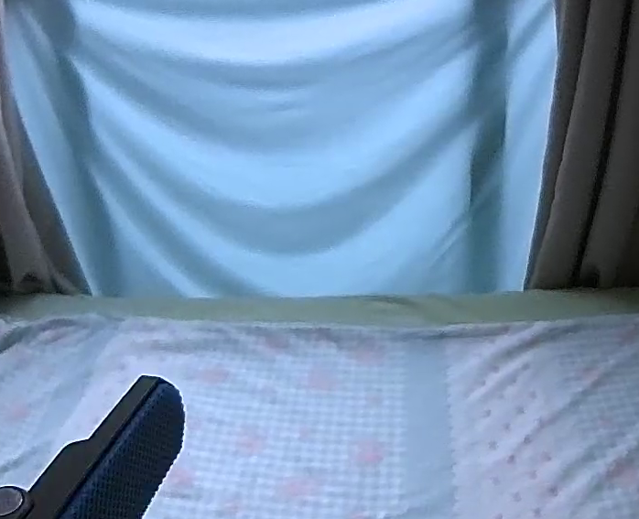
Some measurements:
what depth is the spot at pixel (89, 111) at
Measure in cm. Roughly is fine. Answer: 112 cm
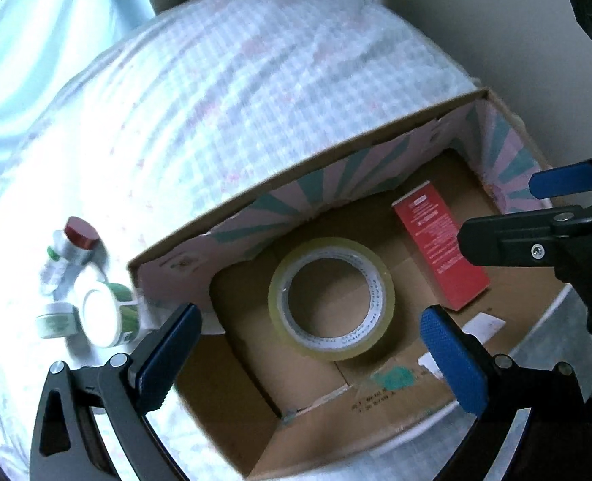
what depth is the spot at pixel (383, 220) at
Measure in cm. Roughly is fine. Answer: 25 cm
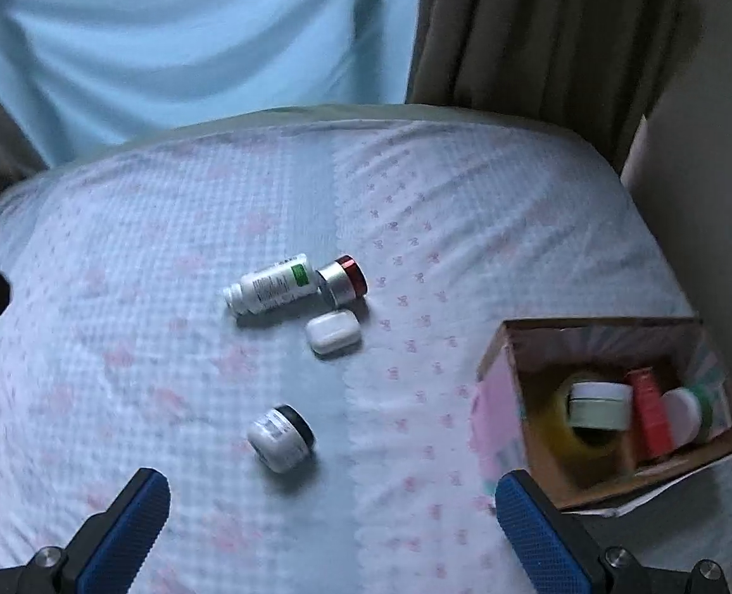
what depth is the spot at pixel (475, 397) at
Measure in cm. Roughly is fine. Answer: 38 cm
